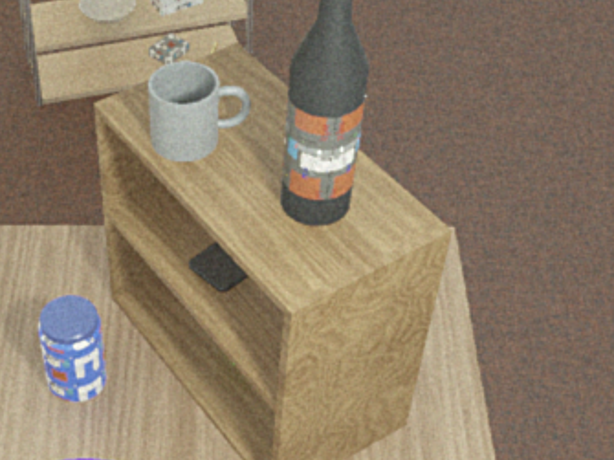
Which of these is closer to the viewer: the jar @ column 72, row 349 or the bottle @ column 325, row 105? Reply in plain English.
In the comparison between the jar @ column 72, row 349 and the bottle @ column 325, row 105, the closer to the camera is the bottle.

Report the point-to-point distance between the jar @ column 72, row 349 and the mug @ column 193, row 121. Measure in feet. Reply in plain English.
Between the jar @ column 72, row 349 and the mug @ column 193, row 121, the distance is 1.1 ft.

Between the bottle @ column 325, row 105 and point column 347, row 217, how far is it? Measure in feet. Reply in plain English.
Measured in 3D, the distance from point column 347, row 217 to the bottle @ column 325, row 105 is 0.6 ft.

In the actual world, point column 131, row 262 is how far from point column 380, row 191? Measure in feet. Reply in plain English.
The segment joining point column 131, row 262 and point column 380, row 191 has a length of 1.5 ft.

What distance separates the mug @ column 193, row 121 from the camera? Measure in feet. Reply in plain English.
From the lens, the mug @ column 193, row 121 is about 4.2 ft away.

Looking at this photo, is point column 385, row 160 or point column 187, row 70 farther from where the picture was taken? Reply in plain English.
In terms of distance to the camera, between point column 385, row 160 and point column 187, row 70 the larger belongs to point column 385, row 160.

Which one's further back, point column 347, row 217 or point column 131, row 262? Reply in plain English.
When point column 347, row 217 and point column 131, row 262 are compared by camera distance, the farther is point column 131, row 262.

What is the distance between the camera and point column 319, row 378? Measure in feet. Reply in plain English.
The depth of point column 319, row 378 is 4.3 ft.

